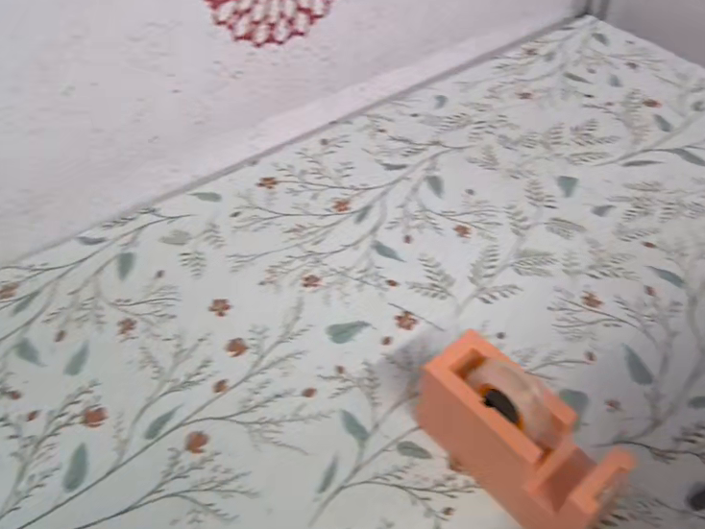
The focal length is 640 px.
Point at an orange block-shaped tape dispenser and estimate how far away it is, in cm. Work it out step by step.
Position in the image: (511, 444)
Endpoints: (480, 484), (553, 394)
Apparent size = √((553 - 480)² + (484 - 394)²) = 116 px
Physical size ≈ 6.8 cm
Depth = focal length × physical size / apparent size = 640 × 6.8 / 116 = 37.5 cm
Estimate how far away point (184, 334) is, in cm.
47.2
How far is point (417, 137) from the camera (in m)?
0.637
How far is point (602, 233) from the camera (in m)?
0.534
